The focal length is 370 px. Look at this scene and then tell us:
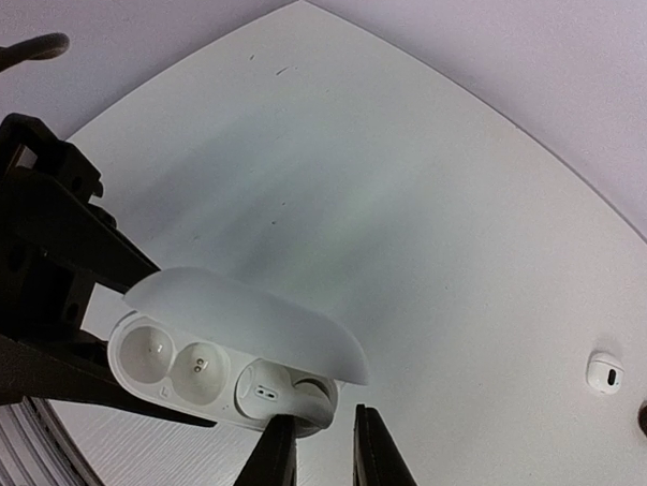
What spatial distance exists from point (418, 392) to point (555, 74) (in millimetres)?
453

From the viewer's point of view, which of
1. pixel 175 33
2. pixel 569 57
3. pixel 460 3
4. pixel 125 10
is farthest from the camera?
pixel 175 33

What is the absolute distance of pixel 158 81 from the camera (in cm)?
50.4

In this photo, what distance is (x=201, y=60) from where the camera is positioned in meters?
0.526

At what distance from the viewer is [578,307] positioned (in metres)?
0.374

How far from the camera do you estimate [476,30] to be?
45.2 centimetres

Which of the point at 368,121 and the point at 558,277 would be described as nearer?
the point at 558,277

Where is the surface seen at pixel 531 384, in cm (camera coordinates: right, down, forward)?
(22.5, 15.3, 33.5)

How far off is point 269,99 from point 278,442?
48.4 cm

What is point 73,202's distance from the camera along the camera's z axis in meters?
0.089

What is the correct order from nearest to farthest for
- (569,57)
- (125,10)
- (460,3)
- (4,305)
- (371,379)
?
(4,305), (371,379), (569,57), (125,10), (460,3)

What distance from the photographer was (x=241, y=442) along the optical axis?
305 mm

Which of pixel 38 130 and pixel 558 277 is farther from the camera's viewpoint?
pixel 558 277

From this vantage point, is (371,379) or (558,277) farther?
(558,277)

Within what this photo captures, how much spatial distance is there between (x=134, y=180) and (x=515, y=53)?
55.1 cm

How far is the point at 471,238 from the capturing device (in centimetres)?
40.7

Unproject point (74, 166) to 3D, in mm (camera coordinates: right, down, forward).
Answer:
(-91, -28, 113)

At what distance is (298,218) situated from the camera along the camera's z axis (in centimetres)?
40.8

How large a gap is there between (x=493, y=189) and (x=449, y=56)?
0.248 metres

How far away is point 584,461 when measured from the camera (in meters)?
0.295

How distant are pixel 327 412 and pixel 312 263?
29.7 centimetres

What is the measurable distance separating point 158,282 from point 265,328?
0.085ft

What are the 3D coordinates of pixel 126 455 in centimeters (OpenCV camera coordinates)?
(-19.6, 21.1, 28.8)
